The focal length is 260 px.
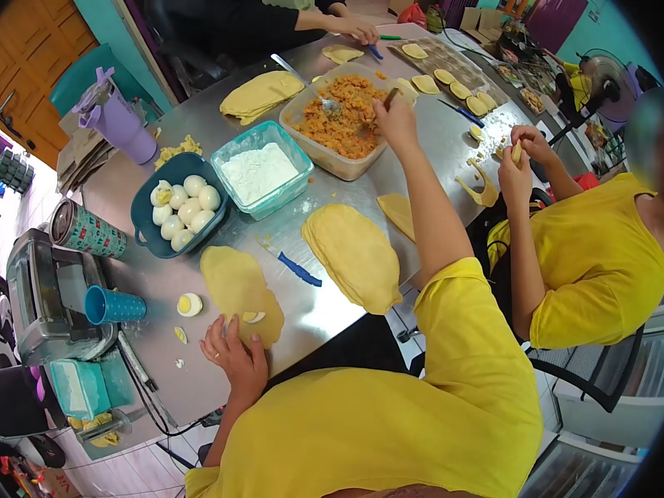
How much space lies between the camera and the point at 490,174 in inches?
21.27

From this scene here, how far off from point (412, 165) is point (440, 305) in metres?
0.201

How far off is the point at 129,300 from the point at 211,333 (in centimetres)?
17.9

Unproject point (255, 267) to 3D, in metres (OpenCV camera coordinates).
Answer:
(-0.133, 0.032, 0.431)

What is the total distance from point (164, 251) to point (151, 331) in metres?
0.168

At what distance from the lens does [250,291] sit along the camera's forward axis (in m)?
0.424

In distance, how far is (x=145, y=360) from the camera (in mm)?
371

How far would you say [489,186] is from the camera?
517 mm

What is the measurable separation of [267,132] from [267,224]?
177mm

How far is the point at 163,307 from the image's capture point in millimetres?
404

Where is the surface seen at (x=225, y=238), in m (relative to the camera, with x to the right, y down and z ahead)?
(-0.198, -0.021, 0.448)

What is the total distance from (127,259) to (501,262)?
0.896m

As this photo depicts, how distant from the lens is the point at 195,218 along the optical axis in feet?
1.387

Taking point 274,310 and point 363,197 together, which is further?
point 363,197

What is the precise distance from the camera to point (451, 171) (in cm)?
53.2

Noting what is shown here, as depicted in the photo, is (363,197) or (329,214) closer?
(329,214)

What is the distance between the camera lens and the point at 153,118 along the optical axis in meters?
0.771

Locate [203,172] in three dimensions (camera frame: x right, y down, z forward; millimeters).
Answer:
(-248, -152, 439)

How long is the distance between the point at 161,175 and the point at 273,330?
0.359 m

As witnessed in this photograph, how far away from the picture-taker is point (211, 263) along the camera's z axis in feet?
1.412
